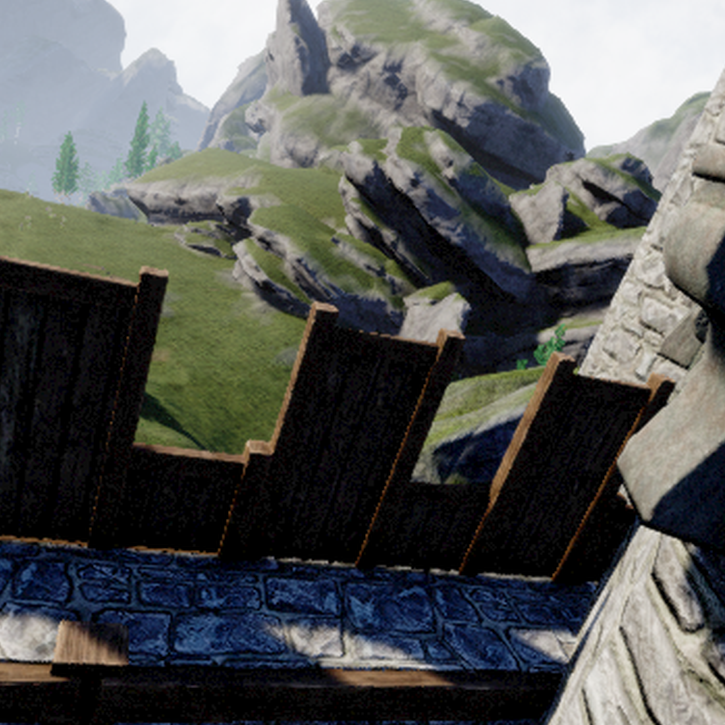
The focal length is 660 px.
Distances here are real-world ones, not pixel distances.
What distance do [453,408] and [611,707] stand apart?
11396 millimetres

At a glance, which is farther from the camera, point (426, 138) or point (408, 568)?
point (426, 138)

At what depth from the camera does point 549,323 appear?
51.2 m

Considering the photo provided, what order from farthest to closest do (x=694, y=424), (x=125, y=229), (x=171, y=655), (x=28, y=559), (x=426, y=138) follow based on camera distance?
(x=125, y=229) → (x=426, y=138) → (x=28, y=559) → (x=171, y=655) → (x=694, y=424)

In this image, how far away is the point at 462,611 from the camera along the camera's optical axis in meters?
5.21

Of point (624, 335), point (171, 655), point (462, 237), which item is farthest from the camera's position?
point (462, 237)

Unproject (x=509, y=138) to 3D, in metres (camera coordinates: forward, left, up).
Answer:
(71.62, -15.56, 24.02)

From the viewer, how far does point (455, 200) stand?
50441 mm

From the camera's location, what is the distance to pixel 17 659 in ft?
11.9

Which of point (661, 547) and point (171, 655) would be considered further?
point (171, 655)

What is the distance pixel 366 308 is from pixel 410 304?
133 inches

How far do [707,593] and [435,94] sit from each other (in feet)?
248

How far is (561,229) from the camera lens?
52.0m

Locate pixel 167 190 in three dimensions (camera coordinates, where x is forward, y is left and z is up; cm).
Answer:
(6646, 1994, 1756)

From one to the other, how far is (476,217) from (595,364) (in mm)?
42808

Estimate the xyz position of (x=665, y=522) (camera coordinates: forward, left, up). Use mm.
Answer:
(2664, -1179, -623)

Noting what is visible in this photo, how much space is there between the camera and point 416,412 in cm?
478

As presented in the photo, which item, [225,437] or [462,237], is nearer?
[225,437]

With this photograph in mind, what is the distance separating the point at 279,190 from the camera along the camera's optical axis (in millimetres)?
61043

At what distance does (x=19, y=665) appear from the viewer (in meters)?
3.62

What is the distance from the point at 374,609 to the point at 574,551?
1989 mm

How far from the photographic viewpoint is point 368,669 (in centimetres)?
442

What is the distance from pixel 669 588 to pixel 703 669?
0.43m
